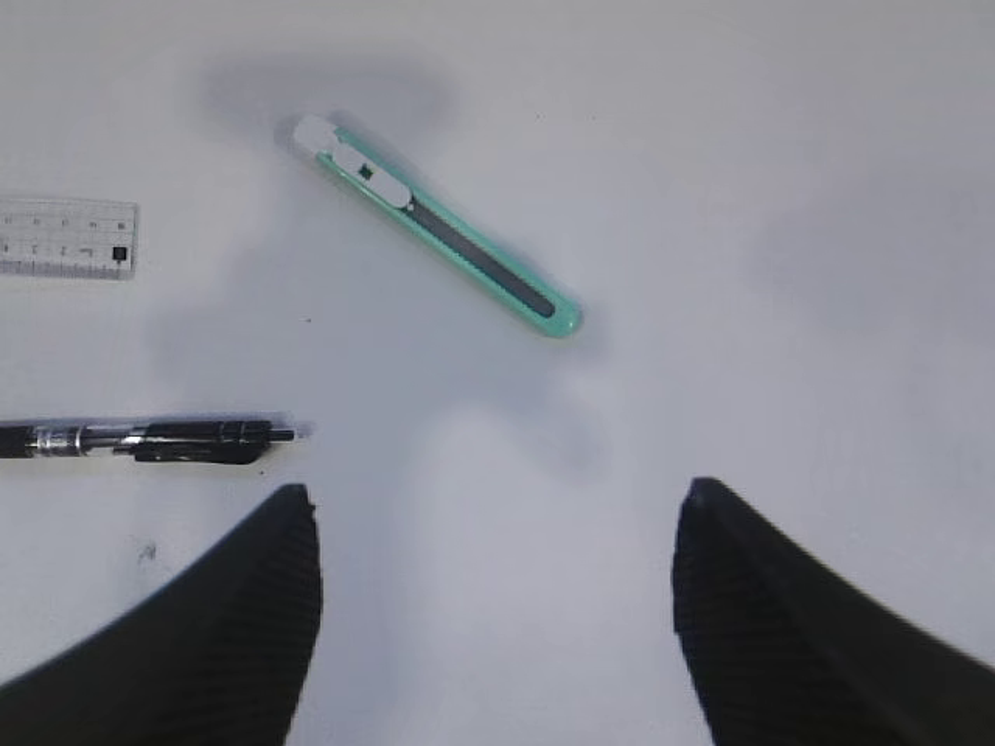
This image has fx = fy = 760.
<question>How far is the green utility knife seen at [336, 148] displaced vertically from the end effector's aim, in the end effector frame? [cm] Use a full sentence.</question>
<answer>In the eye-in-hand camera, the up/down gap between the gripper's aim and the green utility knife is 2.2 cm up.</answer>
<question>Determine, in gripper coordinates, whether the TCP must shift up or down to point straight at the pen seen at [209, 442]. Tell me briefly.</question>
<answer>Shift down.</answer>
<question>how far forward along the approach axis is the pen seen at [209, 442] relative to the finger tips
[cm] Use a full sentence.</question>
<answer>Moving straight along its axis, the tool tip reaches the level of the pen seen at [209, 442] after 14.0 cm.</answer>
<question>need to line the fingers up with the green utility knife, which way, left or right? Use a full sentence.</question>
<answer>To bring the tool in line with the green utility knife, nudge it left.</answer>
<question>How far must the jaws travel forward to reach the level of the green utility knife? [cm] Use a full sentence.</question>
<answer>The forward distance from the fingertips along the approach axis to the green utility knife is 19.1 cm.</answer>
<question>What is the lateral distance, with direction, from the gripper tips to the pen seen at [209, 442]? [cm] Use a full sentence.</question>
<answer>Centering the tool tip on the pen seen at [209, 442] calls for a sideways translation of 10.0 cm left.</answer>
